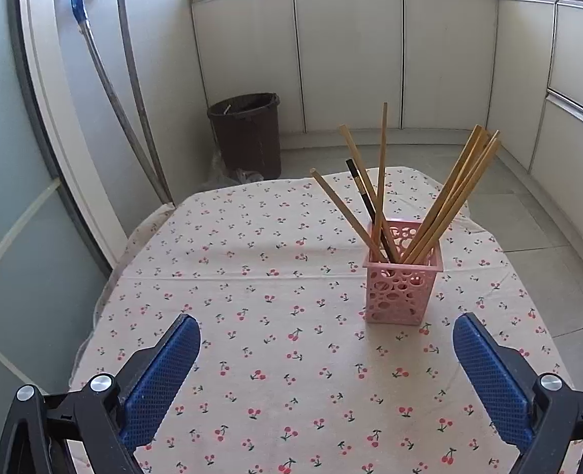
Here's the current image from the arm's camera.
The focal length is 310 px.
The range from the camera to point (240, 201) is 0.58 meters.
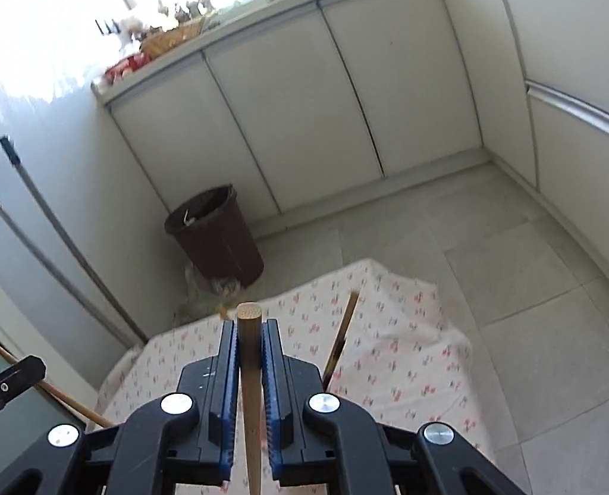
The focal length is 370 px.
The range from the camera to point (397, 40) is 1.00 meters.
